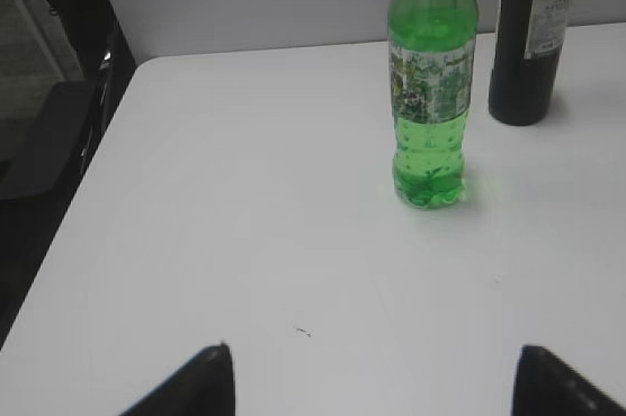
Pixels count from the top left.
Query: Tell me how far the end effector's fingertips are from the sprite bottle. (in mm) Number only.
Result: 309
